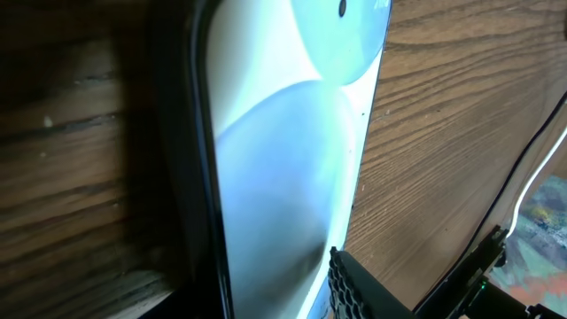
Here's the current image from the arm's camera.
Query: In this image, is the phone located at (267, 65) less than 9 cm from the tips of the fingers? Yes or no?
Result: yes
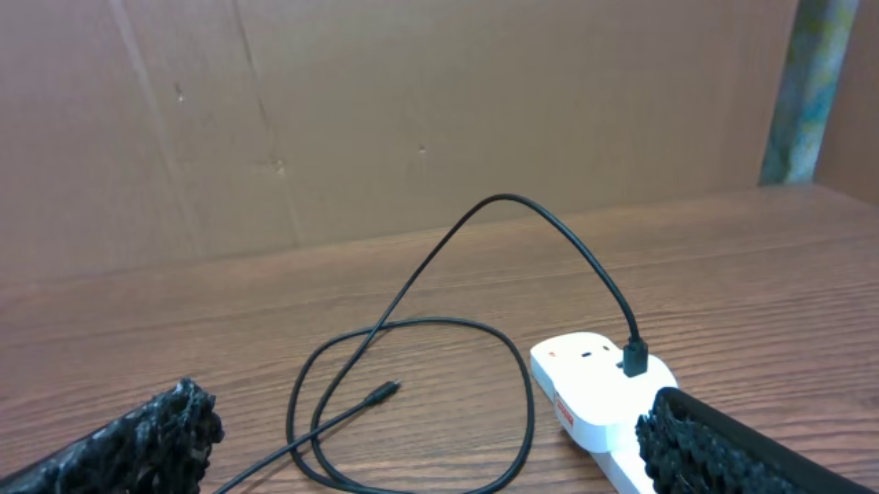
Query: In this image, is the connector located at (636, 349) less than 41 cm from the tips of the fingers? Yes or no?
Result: yes
